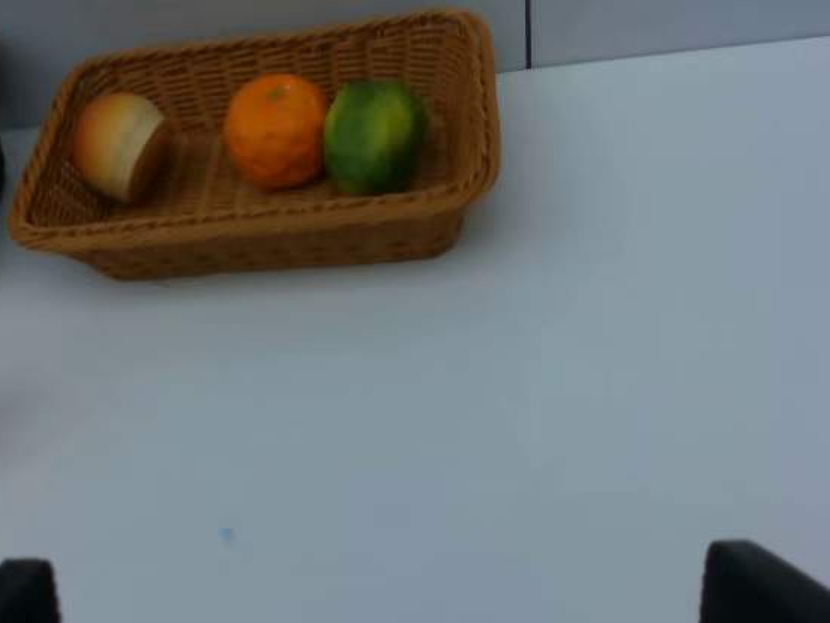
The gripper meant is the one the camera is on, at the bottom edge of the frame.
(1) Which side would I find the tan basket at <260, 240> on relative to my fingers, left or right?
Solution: left
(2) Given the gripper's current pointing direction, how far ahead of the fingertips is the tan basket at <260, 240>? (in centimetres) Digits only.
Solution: 44
